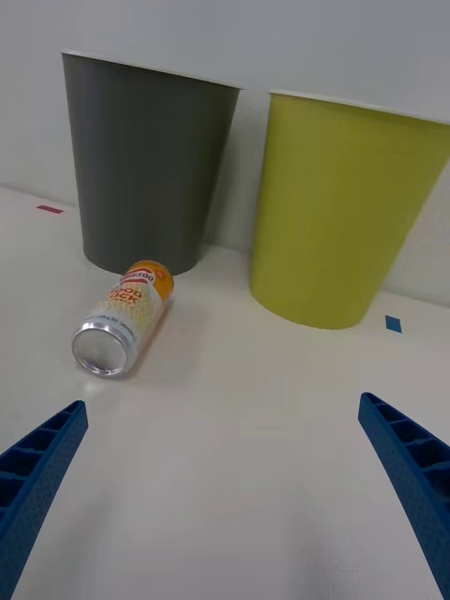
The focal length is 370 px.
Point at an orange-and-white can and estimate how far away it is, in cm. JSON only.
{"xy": [123, 317], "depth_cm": 29.4}
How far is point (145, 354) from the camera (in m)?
0.337
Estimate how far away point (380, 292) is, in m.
0.550
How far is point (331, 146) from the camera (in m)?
0.326
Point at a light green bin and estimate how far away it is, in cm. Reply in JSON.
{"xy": [344, 208], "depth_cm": 34.9}
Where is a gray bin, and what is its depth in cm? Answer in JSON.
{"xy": [147, 160], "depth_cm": 38.2}
